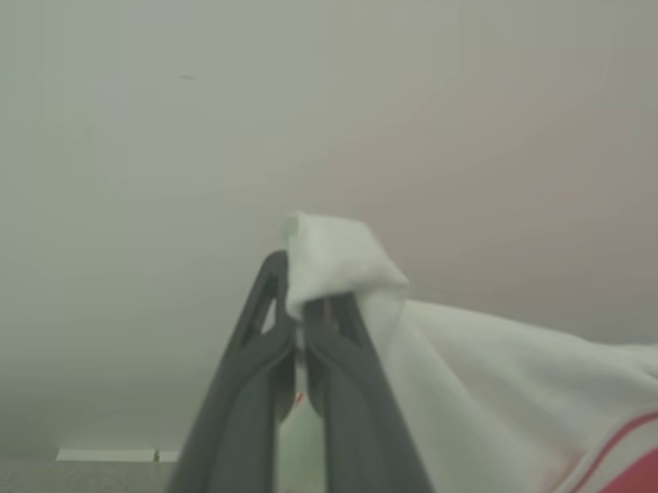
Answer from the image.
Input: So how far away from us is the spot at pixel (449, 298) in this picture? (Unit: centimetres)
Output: approx. 42 cm
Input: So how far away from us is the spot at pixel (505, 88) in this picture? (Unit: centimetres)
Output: approx. 33 cm
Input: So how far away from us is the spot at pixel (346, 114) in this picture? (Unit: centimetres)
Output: approx. 34 cm
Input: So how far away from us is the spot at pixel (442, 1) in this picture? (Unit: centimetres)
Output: approx. 30 cm
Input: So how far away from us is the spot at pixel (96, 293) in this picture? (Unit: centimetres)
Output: approx. 42 cm
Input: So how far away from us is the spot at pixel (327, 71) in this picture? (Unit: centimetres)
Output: approx. 32 cm
